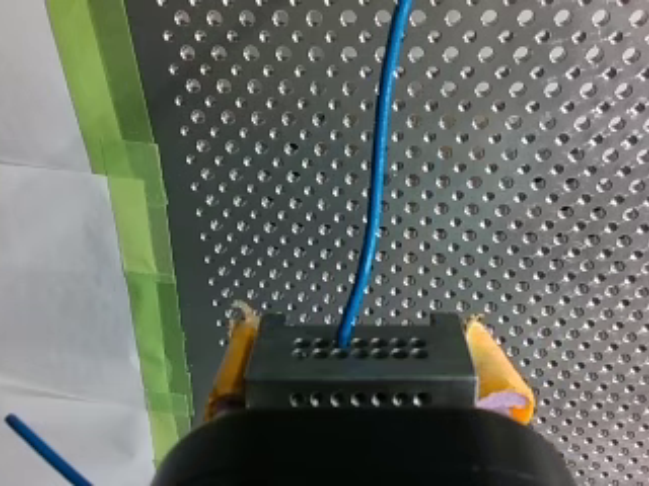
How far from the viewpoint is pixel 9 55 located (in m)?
0.403

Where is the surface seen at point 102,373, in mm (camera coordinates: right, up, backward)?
(-197, -116, -549)

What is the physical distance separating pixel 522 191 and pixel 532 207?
15 mm

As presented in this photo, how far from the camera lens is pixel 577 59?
348 mm

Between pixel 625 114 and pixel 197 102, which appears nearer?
pixel 625 114

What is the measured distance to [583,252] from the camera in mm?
408

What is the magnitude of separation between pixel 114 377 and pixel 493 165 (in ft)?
1.231

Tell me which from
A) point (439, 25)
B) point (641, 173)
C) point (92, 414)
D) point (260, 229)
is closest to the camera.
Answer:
point (439, 25)

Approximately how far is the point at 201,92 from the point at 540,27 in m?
0.207

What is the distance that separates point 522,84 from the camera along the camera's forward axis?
36.1 cm

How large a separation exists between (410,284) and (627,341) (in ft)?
0.540

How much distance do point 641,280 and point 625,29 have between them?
0.171 metres

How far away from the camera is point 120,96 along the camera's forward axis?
405 millimetres

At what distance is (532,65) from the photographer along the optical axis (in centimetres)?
35.3

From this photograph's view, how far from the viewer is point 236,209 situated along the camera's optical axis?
43.5cm

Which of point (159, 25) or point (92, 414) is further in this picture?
point (92, 414)

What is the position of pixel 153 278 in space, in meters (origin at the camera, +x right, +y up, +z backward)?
(-0.133, -0.028, -0.479)

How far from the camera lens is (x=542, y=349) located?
1.494 ft

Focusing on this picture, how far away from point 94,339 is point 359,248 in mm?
253

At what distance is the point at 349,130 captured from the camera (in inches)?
15.40

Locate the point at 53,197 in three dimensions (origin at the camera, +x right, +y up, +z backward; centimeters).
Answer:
(-19.7, 3.3, -45.7)

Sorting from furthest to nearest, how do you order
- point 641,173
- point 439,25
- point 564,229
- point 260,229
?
point 260,229 → point 564,229 → point 641,173 → point 439,25

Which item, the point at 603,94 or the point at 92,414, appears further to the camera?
the point at 92,414
